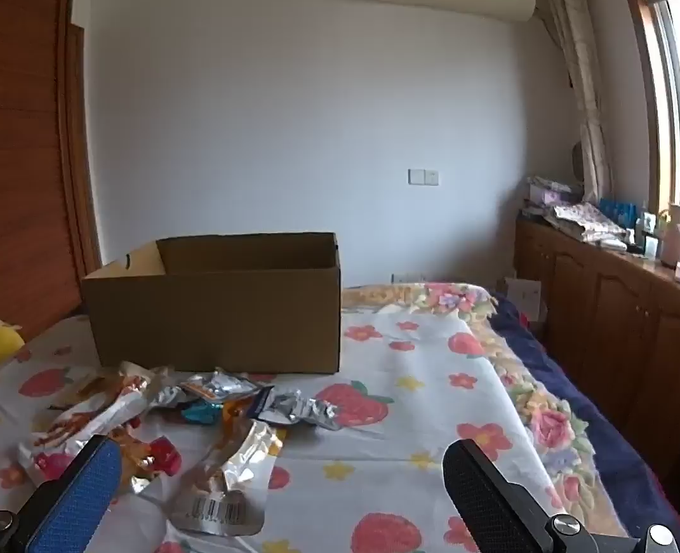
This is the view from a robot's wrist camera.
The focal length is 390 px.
Question: Can you tell if the barcode at pixel (220,512) is more than 110 mm away from the camera? Reply YES or NO.
Answer: YES

Question: What's the distance to the spot at pixel (289,301) from the camera position? I need it in millimetres. Digits only.
Answer: 399

Question: Is the spot at pixel (91,183) further away from the camera than the spot at pixel (18,133)? Reply YES or NO.
Answer: YES

